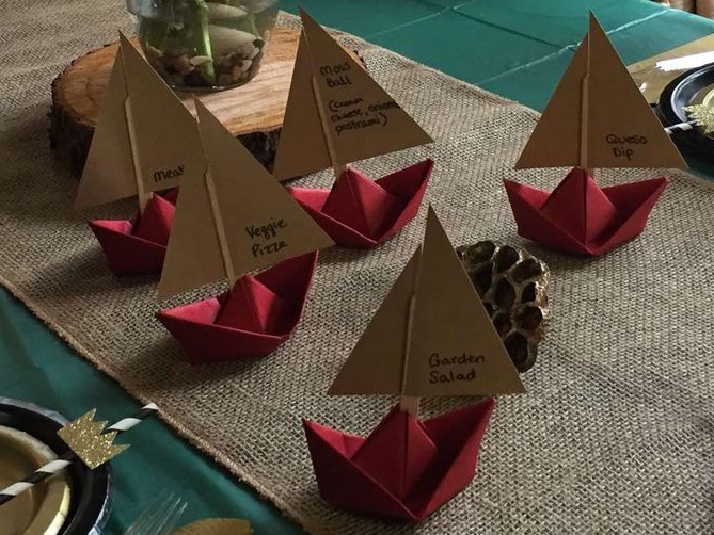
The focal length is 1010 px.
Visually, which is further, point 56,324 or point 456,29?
point 456,29

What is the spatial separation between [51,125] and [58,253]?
0.73ft

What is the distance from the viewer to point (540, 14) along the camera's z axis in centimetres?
148

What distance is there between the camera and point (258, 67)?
121 centimetres

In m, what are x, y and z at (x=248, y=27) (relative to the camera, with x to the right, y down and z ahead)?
(-0.13, -0.28, 1.17)

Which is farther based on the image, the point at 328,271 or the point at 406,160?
the point at 406,160

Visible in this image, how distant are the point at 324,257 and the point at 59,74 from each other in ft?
1.88

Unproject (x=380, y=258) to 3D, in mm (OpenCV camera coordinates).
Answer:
(22, -9, 964)

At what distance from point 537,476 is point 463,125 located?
0.59 m

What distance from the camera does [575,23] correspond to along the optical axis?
1452 mm

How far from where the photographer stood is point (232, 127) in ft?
3.57

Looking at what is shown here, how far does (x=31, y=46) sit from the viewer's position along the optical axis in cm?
143

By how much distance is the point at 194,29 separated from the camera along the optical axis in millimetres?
1129

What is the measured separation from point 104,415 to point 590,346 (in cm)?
39

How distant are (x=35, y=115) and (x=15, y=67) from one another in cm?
16

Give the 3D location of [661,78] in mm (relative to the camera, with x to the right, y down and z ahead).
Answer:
(376, -234, 1242)

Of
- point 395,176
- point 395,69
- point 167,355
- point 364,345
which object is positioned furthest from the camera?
point 395,69

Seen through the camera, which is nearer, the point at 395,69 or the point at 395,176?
the point at 395,176

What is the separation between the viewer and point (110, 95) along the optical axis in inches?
34.3

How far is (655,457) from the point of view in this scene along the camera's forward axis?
2.34 feet

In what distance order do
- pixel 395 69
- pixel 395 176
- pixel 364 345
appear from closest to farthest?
pixel 364 345, pixel 395 176, pixel 395 69

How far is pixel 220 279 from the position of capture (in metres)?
0.79

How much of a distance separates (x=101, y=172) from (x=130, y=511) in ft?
1.17
